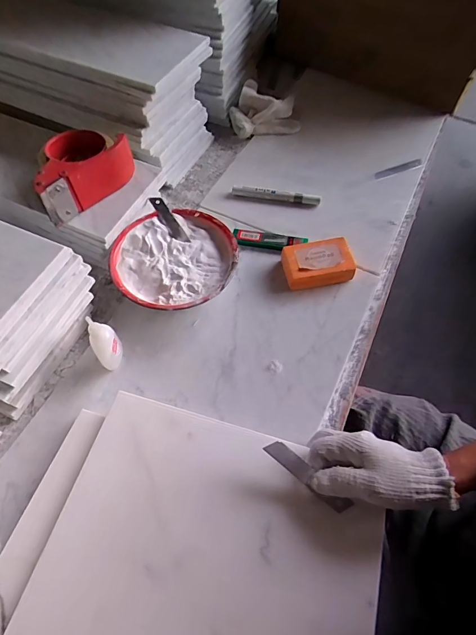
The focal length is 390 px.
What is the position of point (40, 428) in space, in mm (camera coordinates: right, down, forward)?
(-228, 128, 447)

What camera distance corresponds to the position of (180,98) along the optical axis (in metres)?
0.60

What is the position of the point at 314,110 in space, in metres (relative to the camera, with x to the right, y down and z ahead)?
(0.145, -0.390, 0.729)

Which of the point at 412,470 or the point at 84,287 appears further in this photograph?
the point at 84,287

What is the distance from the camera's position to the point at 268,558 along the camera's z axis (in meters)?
0.36

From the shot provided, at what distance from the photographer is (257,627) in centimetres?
33.7

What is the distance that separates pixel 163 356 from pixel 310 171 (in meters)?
0.40

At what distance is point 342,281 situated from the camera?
0.54 meters

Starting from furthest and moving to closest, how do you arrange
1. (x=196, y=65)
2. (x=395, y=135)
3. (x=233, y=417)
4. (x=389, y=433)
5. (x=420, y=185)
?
(x=395, y=135)
(x=420, y=185)
(x=196, y=65)
(x=389, y=433)
(x=233, y=417)

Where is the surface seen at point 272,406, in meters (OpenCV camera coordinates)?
(0.041, 0.108, 0.470)

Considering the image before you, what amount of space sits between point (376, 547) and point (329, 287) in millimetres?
314

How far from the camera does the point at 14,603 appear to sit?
0.35 meters

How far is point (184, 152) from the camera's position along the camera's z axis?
661 millimetres

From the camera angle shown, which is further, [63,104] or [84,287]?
[63,104]

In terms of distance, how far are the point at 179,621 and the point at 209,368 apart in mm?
251

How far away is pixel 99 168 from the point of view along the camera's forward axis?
512mm

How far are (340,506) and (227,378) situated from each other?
0.19 metres

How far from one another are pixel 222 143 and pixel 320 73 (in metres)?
0.29

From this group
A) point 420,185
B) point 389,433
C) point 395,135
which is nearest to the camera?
point 389,433

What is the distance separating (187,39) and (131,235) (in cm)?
29.9

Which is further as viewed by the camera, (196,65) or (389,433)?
(196,65)

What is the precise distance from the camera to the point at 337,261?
53.2 centimetres

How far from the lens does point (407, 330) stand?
1.40m
